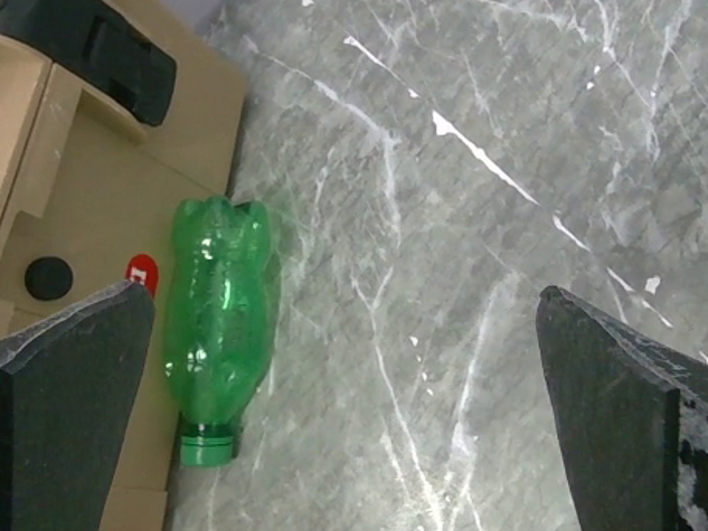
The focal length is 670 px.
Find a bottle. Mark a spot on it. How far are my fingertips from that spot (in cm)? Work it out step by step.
Where the fingertips would meet: pixel (341, 297), depth ≈ 14.9 cm
Bottle: pixel (218, 345), depth ≈ 39.0 cm
Forward = object depth - fingertip depth = 39.0 - 14.9 = 24.1 cm
Right of the fingertips ≈ -8.2 cm
Down from the fingertips ≈ 5.6 cm
Straight-line distance = √(forward² + right² + down²) = √(24.1² + (-8.2)² + 5.6²) = 26.1 cm
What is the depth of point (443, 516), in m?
0.328
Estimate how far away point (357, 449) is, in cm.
36.6
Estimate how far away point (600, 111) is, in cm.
36.7
